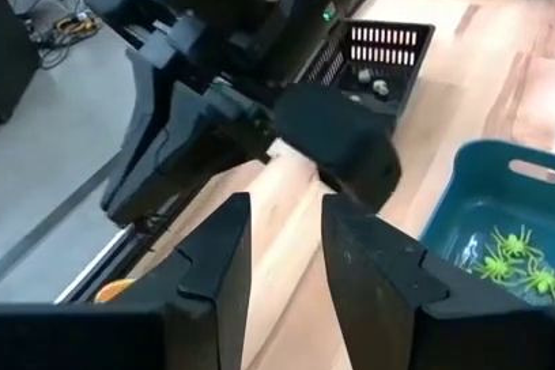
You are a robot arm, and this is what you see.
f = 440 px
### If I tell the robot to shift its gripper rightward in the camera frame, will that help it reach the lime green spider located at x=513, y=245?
yes

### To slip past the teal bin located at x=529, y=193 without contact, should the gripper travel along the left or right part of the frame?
left

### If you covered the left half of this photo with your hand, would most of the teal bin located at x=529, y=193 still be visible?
yes

